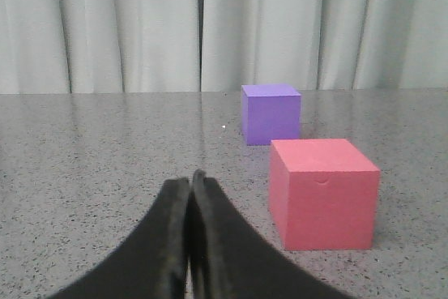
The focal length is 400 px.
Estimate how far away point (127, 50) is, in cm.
72.5
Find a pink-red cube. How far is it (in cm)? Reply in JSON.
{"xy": [324, 182], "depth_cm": 26.3}
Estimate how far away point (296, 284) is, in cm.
6.7
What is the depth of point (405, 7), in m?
0.693
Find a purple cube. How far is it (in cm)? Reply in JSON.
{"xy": [270, 106], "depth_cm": 45.4}
